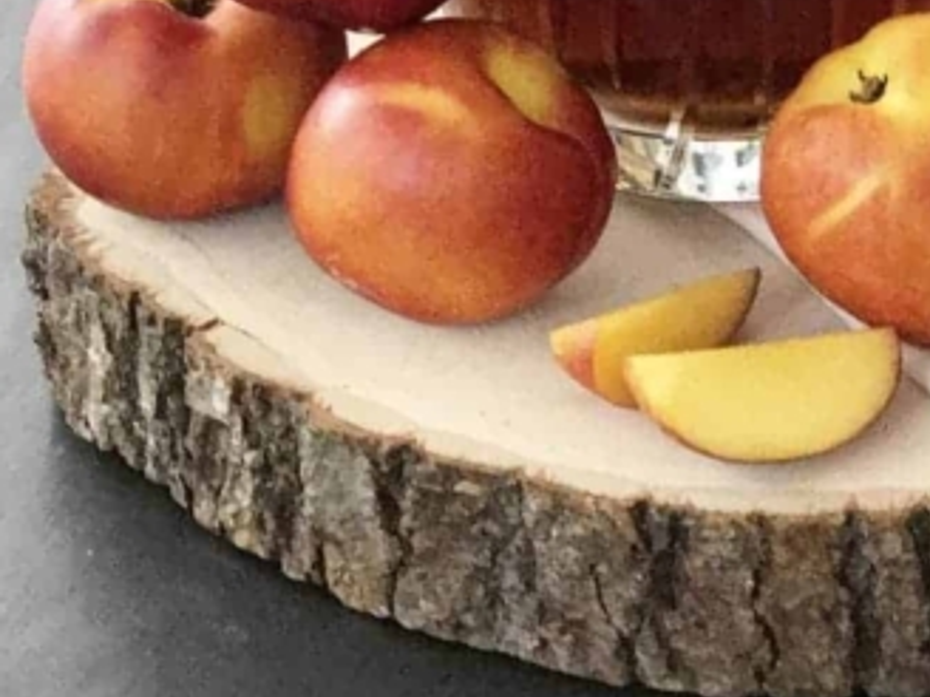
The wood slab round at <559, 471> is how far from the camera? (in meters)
0.782m

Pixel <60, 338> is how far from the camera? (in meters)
0.839m

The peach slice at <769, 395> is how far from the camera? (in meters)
0.790m

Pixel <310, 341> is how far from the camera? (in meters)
0.819m

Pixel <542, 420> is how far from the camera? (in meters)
0.800m

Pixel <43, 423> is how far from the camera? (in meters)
0.841m

